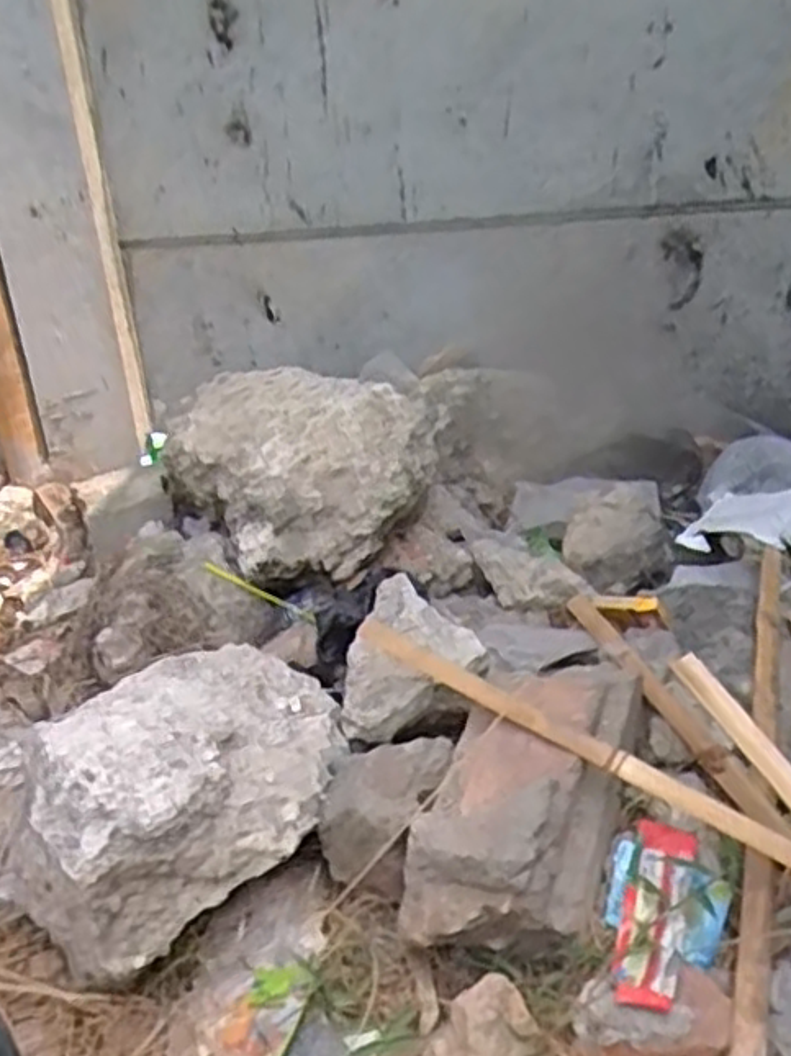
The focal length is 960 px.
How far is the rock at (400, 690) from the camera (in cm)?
109.5
